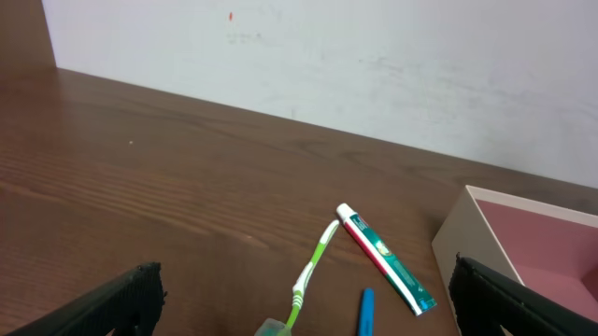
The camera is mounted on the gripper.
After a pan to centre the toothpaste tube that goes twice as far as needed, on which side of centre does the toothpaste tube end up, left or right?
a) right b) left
b
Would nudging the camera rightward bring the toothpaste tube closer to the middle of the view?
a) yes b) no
a
